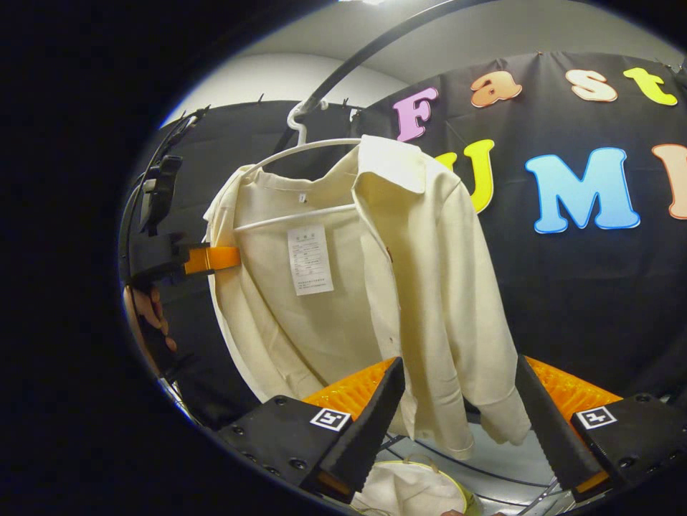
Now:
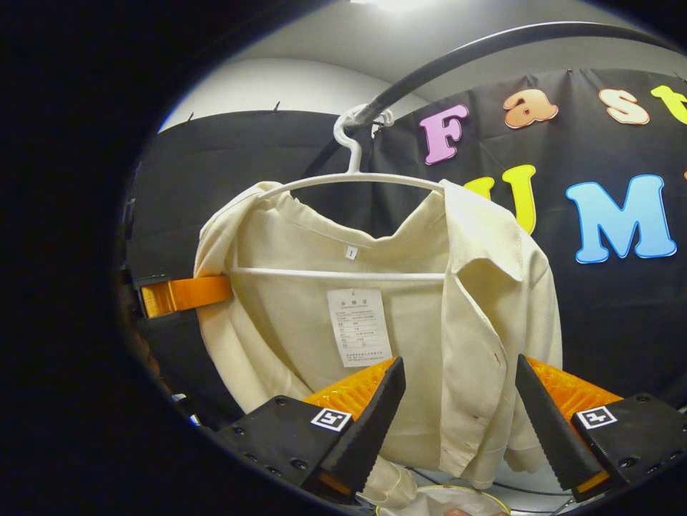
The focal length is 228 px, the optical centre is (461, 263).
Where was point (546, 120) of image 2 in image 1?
[510, 98]
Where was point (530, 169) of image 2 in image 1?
[489, 143]
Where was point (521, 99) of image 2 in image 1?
[488, 80]
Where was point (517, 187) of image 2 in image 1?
[477, 160]
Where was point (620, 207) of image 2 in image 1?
[580, 178]
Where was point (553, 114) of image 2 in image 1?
[516, 93]
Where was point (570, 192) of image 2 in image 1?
[529, 165]
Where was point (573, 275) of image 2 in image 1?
[530, 245]
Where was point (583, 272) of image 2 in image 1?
[541, 242]
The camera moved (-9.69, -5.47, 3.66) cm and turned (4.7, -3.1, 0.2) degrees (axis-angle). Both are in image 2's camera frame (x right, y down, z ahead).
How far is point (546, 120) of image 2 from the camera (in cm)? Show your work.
Same point in image 1: (510, 98)
Lens distortion: too large to triangulate
Estimated depth: about 66.2 cm
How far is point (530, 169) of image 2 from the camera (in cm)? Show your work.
Same point in image 1: (489, 143)
Lens distortion: too large to triangulate
Estimated depth: about 72.8 cm
